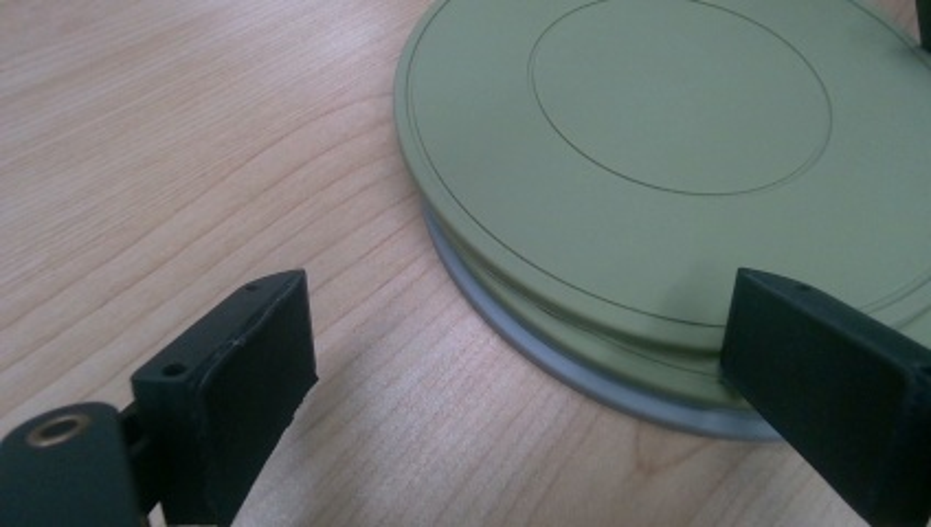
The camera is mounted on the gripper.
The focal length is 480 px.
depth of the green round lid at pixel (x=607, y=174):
4.8 in
